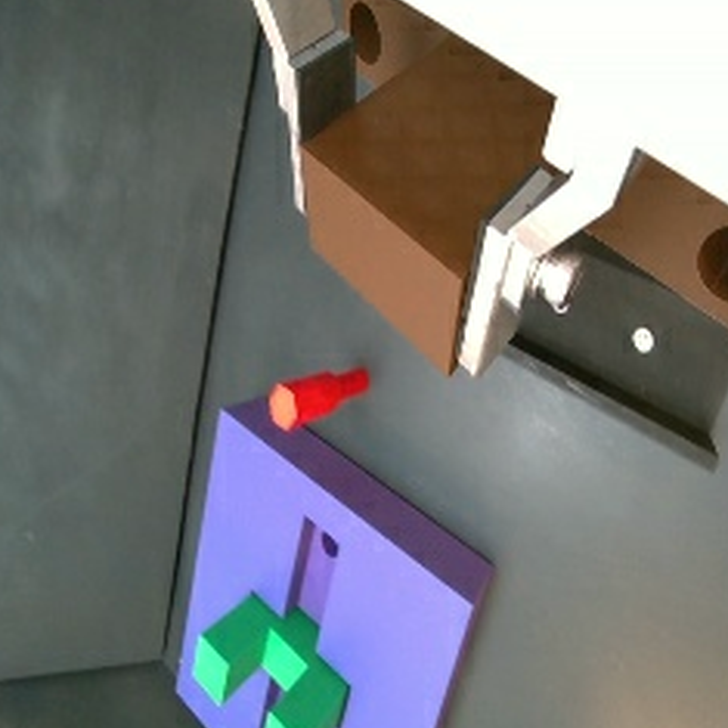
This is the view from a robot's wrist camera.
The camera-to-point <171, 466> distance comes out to 50.0 centimetres.
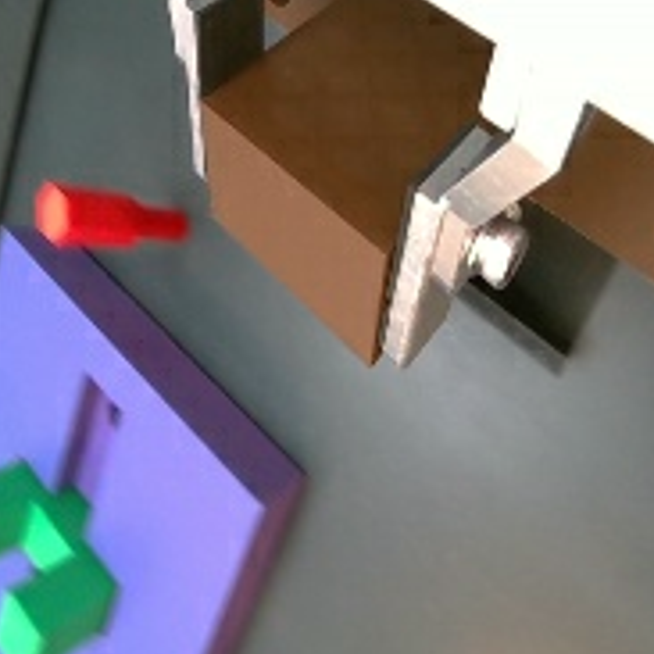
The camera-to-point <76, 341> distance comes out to 33.4 centimetres.
